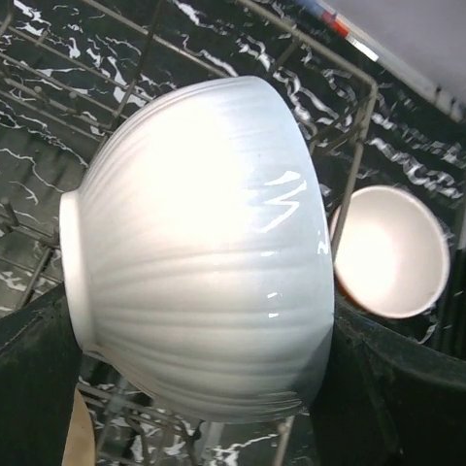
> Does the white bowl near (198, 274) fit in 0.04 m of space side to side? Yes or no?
no
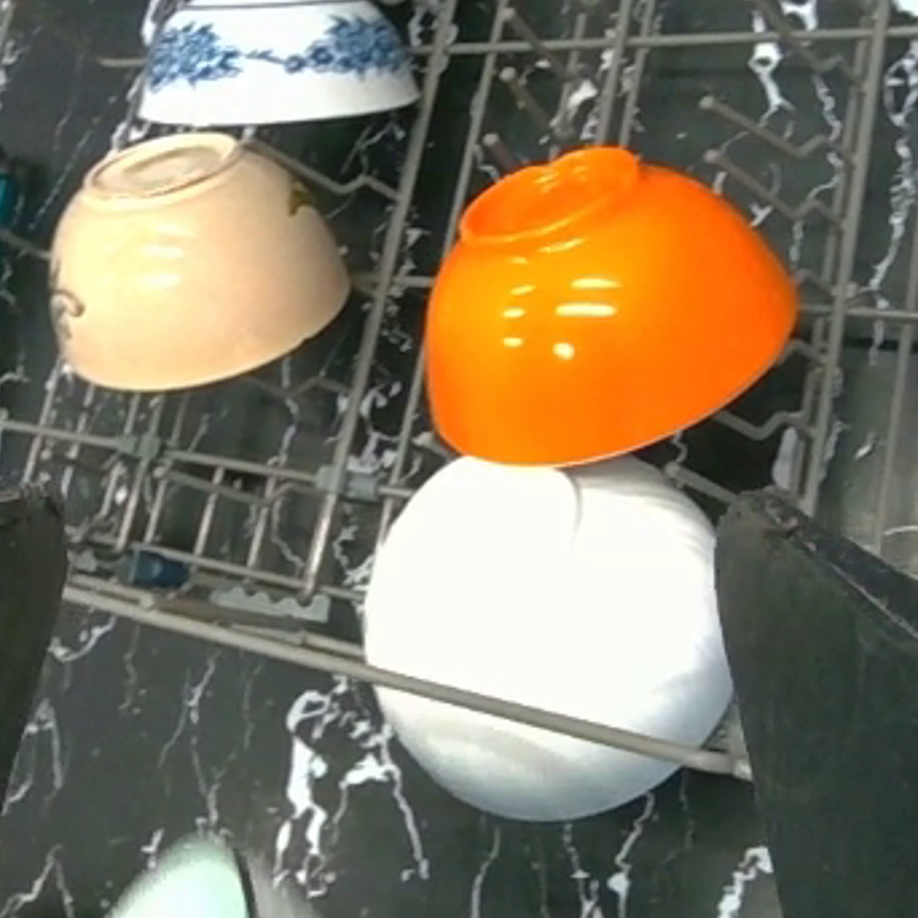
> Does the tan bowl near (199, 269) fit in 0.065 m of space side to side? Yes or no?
no
